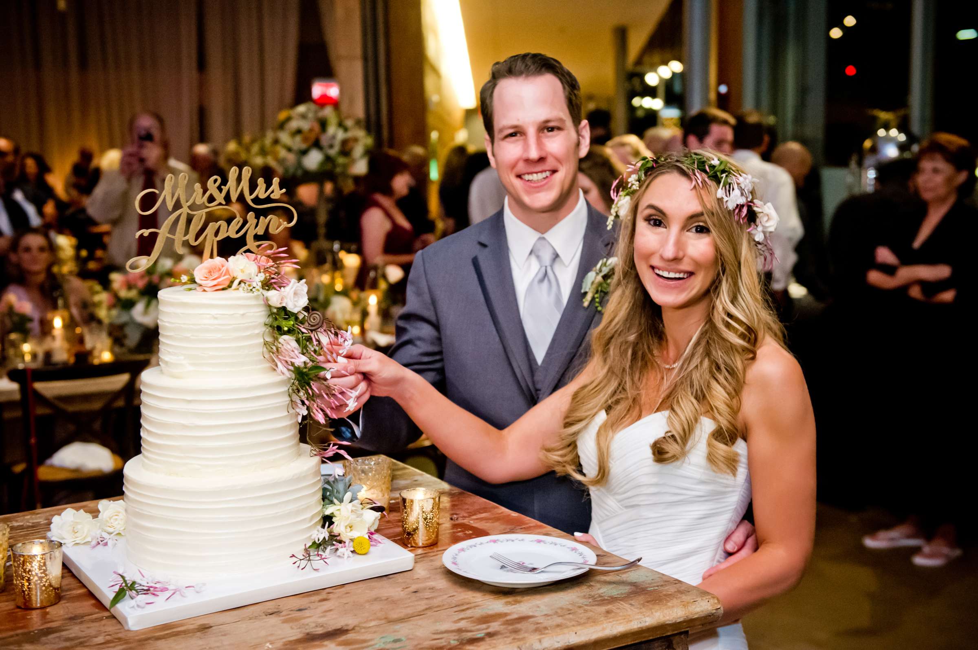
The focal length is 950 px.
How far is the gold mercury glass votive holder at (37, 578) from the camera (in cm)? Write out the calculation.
Edge pixels: (36, 539), (36, 608)
Real size ≈ 11.5 cm
Size in the image = 608 - 539 = 69 px
Depth = focal length × real size / size in the image = 950 × 11.5 / 69 = 158.3 cm
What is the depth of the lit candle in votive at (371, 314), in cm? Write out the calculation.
Edge pixels: (372, 291), (372, 331)
Real size ≈ 22.4 cm
Size in the image = 331 - 291 = 40 px
Depth = focal length × real size / size in the image = 950 × 22.4 / 40 = 532.0 cm
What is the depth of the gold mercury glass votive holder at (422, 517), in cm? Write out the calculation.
Edge pixels: (419, 487), (419, 547)
Real size ≈ 11.6 cm
Size in the image = 547 - 487 = 60 px
Depth = focal length × real size / size in the image = 950 × 11.6 / 60 = 183.7 cm
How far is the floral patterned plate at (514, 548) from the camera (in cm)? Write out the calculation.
Edge pixels: (442, 560), (597, 560)
Real size ≈ 28.4 cm
Size in the image = 597 - 442 = 155 px
Depth = focal length × real size / size in the image = 950 × 28.4 / 155 = 174.1 cm
